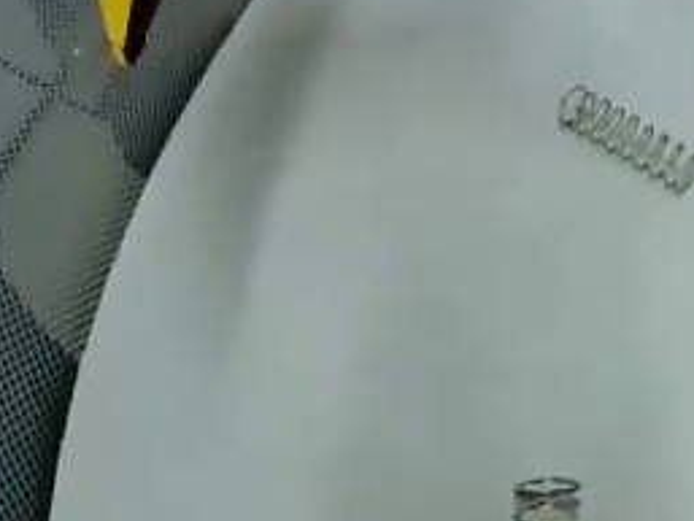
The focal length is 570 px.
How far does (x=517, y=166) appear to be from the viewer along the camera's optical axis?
0.183 m

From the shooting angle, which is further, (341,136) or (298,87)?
(298,87)

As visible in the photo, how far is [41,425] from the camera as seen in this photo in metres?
0.199

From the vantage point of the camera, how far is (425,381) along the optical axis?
0.147 meters

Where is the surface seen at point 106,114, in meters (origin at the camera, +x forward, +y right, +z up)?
(0.269, -0.126, 0.078)

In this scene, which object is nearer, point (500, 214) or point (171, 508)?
point (171, 508)

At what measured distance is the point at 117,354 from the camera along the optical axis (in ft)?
0.612

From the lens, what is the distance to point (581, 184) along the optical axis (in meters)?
0.172

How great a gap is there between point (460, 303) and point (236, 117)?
0.142 m

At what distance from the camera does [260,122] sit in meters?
0.237

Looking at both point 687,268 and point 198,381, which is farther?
point 198,381

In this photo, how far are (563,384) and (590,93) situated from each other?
0.113 m

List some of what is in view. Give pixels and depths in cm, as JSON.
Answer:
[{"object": "loose spring", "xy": [630, 136], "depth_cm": 17.5}]

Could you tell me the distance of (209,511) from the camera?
144 millimetres

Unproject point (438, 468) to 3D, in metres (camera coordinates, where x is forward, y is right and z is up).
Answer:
(0.132, 0.021, -0.050)

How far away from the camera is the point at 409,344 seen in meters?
0.155

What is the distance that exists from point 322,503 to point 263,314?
6.2cm
